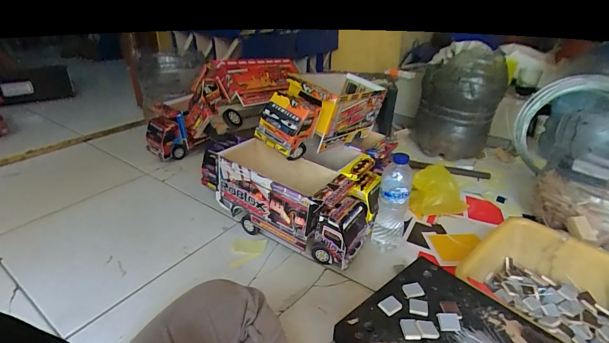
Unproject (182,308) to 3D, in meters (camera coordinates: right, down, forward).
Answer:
(-0.156, 0.176, 0.429)

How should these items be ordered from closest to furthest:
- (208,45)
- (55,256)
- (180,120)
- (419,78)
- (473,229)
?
(55,256), (473,229), (180,120), (208,45), (419,78)

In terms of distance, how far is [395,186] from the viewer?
68.6 cm

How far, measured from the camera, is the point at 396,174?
0.697m

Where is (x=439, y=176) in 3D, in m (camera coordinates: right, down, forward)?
(0.351, 0.014, 0.873)

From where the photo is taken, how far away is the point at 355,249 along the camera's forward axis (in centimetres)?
69.3

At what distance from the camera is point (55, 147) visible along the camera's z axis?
1.108m

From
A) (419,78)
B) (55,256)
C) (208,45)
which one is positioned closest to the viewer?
(55,256)

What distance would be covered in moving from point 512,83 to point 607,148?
0.598 m

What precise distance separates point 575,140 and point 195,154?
1022 millimetres

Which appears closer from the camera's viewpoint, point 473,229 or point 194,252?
point 194,252

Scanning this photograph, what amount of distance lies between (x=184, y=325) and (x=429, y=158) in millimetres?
1029

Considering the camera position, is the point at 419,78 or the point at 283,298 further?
the point at 419,78

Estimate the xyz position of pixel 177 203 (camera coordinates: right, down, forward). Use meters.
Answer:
(-0.342, 0.086, 0.905)

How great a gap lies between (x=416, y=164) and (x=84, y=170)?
3.562 ft

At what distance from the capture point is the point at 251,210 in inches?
28.45

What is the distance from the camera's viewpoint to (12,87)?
141.7 cm

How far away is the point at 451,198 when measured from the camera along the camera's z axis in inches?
33.70

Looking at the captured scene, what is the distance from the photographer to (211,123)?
80.3cm

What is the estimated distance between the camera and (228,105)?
802 millimetres

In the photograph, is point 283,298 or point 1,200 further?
point 1,200

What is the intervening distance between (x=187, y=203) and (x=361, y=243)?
18.95 inches

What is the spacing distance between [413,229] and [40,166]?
114.7 cm
